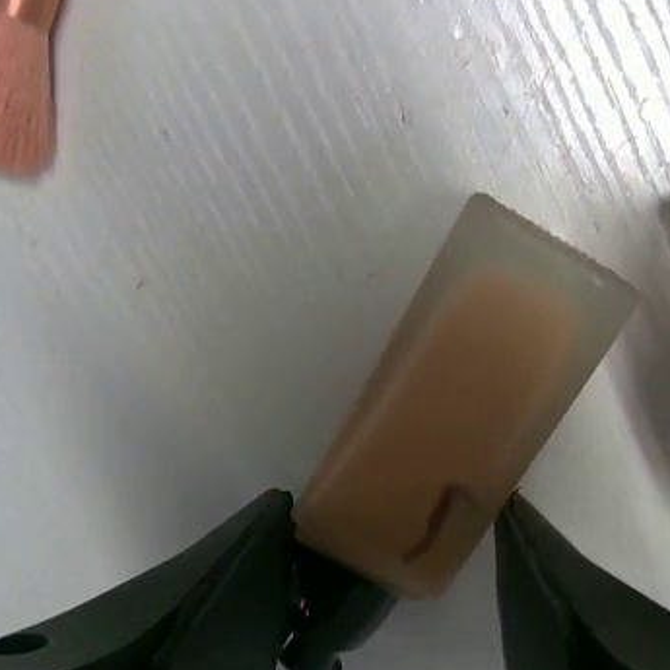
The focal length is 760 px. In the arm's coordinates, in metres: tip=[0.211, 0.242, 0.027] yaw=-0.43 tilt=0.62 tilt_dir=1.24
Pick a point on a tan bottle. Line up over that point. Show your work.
Tan bottle: pixel (513, 317)
Spot straight below the gripper: (393, 509)
Gap right in the picture ~ 0.021 m
Gap up in the picture ~ 0.040 m
Picture right, in the arm's axes = (cos(yaw), sin(yaw)) = (cos(-0.43), sin(-0.43)) = (0.909, -0.417)
Picture up, in the arm's axes = (-sin(yaw), cos(yaw)) = (0.417, 0.909)
Move = gap right * picture right + gap up * picture up = 0.021 * (0.909, -0.417) + 0.040 * (0.417, 0.909) = (0.036, 0.028) m
Goal = tip + move = (0.211, 0.242) + (0.036, 0.028) = (0.247, 0.270) m
Distance to move = sqrt(0.036**2 + 0.028**2) = 0.046 m
Already lined up (within 0.02 m)? 0.046 >= 0.02, so no
